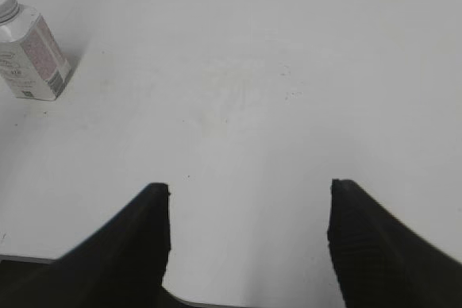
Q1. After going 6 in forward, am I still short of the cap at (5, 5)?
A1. Yep

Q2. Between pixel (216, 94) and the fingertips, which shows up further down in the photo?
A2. The fingertips

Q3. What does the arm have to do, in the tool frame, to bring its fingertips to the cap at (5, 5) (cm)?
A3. Left: 22.0 cm, then up: 2.7 cm, then forward: 28.3 cm

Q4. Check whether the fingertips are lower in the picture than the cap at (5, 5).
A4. Yep

